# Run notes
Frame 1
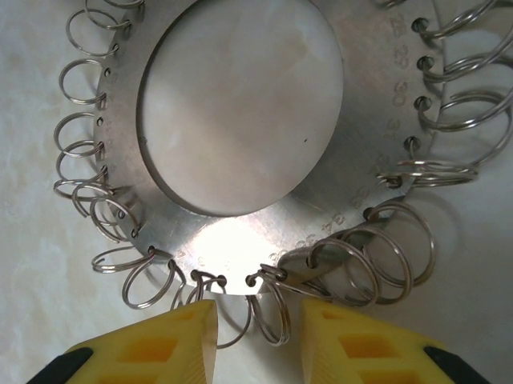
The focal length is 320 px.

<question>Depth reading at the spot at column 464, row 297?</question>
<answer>0.08 metres, roughly.</answer>
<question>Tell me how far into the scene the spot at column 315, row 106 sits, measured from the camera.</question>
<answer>Approximately 0.10 metres.</answer>
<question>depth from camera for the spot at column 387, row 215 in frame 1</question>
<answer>It's 0.09 metres away.</answer>
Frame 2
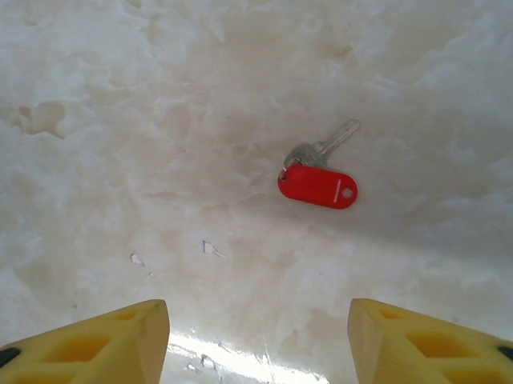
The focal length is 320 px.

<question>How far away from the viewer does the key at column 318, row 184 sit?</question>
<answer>Around 0.19 metres.</answer>
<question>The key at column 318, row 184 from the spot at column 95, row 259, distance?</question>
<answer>It's about 0.16 metres.</answer>
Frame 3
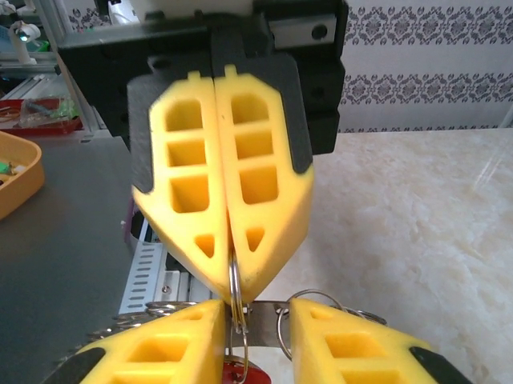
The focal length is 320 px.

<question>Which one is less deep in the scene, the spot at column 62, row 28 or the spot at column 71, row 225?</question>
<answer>The spot at column 71, row 225 sits closer.</answer>
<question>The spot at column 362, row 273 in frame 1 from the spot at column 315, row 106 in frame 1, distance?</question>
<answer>About 0.05 metres, straight-line.</answer>
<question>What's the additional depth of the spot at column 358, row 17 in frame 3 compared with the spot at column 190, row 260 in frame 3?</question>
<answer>My estimate is 0.53 metres.</answer>
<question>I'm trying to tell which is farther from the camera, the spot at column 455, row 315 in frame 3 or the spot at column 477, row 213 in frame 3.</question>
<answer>the spot at column 477, row 213 in frame 3</answer>
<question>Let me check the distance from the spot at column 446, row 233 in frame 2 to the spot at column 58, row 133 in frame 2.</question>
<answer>Approximately 0.27 metres.</answer>
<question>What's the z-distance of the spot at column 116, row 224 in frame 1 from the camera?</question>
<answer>Its depth is about 0.14 metres.</answer>
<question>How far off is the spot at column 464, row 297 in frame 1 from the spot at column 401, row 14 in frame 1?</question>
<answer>Around 0.08 metres.</answer>
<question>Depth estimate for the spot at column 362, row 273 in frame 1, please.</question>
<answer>Maybe 0.09 metres.</answer>
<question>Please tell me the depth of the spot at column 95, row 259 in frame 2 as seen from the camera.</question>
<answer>The spot at column 95, row 259 in frame 2 sits about 0.22 metres away.</answer>
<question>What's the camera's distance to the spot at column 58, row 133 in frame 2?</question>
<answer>About 0.23 metres from the camera.</answer>
